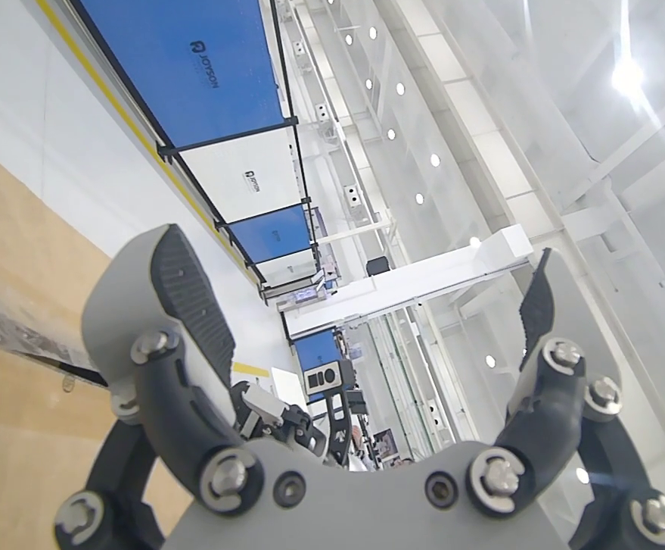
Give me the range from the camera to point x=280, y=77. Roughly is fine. approximately 8 ft
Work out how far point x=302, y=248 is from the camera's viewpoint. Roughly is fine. approximately 18 ft
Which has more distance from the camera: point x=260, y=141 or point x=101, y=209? point x=260, y=141
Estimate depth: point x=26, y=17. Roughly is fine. approximately 5 ft
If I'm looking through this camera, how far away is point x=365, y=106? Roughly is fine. approximately 29 ft
